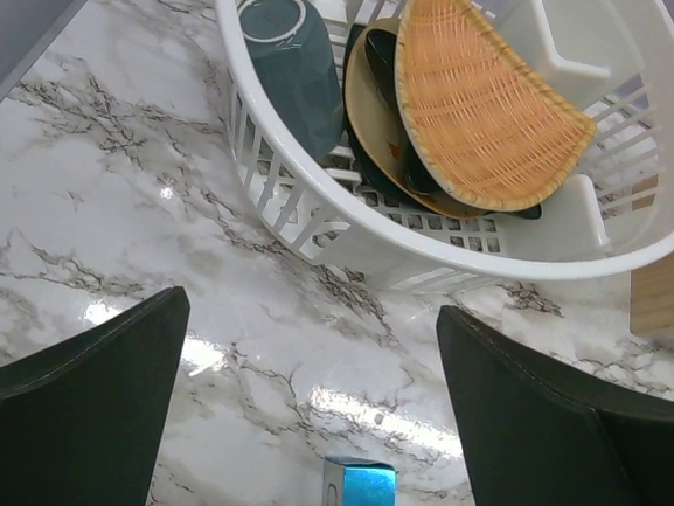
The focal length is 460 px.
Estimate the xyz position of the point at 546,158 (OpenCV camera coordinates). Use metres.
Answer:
(0.194, -0.088, 0.427)

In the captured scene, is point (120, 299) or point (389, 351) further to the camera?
point (389, 351)

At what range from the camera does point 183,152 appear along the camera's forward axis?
395 millimetres

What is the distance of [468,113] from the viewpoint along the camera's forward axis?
16.85 inches

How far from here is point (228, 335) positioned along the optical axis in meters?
0.360

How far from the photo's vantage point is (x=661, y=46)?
1.377ft

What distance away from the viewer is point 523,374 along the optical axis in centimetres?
8.8

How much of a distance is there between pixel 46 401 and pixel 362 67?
15.07 inches

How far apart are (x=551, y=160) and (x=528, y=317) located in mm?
156

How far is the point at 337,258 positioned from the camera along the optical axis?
346 millimetres

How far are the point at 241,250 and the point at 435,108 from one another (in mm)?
210

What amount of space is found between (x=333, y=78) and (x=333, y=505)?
30.5cm

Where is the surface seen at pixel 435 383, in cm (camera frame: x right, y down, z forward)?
(8.7, 11.7, 40.7)

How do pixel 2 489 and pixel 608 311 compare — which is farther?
pixel 608 311

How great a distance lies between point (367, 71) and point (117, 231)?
252mm

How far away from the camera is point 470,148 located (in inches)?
16.08

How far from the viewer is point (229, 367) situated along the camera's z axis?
353 mm

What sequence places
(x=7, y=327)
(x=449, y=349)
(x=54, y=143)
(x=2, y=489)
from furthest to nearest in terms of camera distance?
(x=54, y=143) → (x=7, y=327) → (x=449, y=349) → (x=2, y=489)

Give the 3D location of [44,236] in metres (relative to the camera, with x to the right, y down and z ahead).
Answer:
(-0.220, -0.012, 0.337)

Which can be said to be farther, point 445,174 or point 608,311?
point 608,311

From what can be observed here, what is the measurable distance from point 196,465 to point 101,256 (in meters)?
0.172

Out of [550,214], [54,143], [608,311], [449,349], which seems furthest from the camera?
[608,311]

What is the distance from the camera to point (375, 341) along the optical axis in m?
0.400
